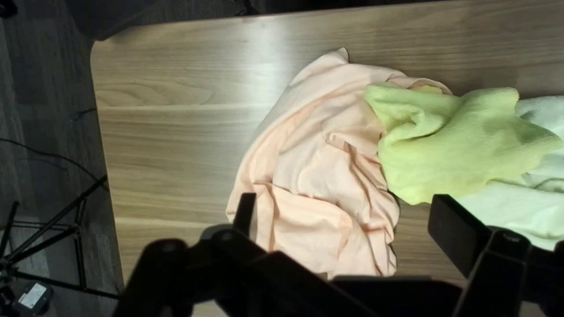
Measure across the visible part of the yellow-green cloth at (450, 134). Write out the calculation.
Physical size ≈ 14.4 cm
Endpoints: (378, 148), (524, 120)
Apparent size = √((524 − 378)² + (148 − 120)²) = 149 px
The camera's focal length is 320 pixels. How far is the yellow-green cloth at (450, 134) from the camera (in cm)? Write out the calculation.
Distance = focal length × physical size / apparent size = 320 × 14.4 / 149 = 30.9 cm
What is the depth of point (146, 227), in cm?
49.9
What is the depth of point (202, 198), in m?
0.469
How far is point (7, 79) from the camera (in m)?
1.384
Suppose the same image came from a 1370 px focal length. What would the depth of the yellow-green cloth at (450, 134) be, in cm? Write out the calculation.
Distance = focal length × physical size / apparent size = 1370 × 14.4 / 149 = 132.4 cm
